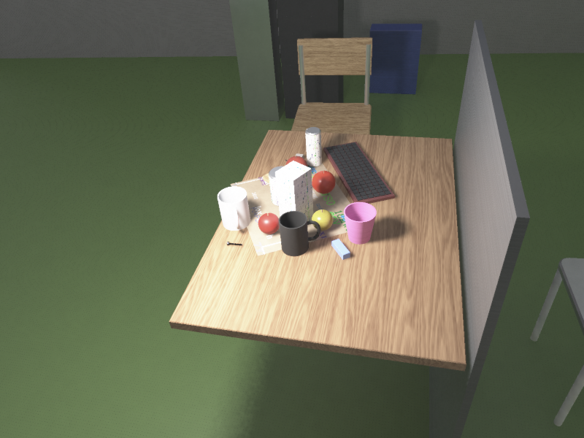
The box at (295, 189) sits 1.3 meters from the camera.
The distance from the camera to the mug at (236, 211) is 1.4 meters.
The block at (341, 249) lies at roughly 1.3 meters from the camera.
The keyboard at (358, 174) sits 1.6 meters from the camera.
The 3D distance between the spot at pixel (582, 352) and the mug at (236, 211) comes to 1.6 meters.
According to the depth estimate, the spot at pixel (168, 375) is 2.1 meters from the camera.
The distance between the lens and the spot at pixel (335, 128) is 2.7 meters.
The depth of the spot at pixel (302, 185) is 1.4 meters.
